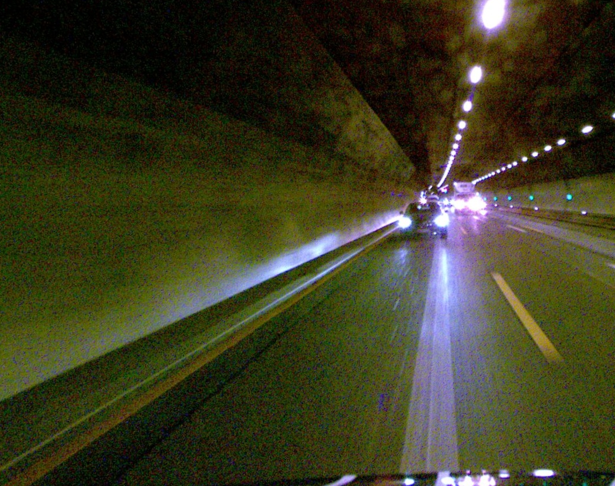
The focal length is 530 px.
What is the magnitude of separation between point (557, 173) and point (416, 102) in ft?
119

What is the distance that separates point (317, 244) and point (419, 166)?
4176 cm

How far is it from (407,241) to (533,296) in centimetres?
1267

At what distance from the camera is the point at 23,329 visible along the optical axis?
5388 millimetres

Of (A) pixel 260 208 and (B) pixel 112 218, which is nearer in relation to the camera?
(B) pixel 112 218

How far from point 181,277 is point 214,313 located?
2.82 feet

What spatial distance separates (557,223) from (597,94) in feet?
39.2

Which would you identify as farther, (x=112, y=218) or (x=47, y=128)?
(x=112, y=218)

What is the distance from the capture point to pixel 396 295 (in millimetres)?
9387

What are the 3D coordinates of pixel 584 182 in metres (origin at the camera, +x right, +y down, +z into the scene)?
(22.94, -4.87, 40.08)

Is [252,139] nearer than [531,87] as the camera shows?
Yes

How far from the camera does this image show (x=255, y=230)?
11093mm

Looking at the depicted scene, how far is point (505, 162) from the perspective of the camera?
170 feet

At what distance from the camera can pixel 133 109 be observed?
6985 millimetres

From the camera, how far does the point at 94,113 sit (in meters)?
6.36

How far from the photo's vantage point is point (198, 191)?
8.86m

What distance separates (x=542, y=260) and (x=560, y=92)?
25.3ft

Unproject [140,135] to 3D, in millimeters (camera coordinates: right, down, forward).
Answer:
(-1922, -1349, 7261)

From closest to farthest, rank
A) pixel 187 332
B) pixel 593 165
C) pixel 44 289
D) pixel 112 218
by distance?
1. pixel 44 289
2. pixel 112 218
3. pixel 187 332
4. pixel 593 165

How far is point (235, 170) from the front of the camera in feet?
33.6

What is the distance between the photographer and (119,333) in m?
6.47

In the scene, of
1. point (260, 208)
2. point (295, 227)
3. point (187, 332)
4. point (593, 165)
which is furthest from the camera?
point (593, 165)

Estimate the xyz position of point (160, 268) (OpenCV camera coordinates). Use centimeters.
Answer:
(-174, 30, 763)
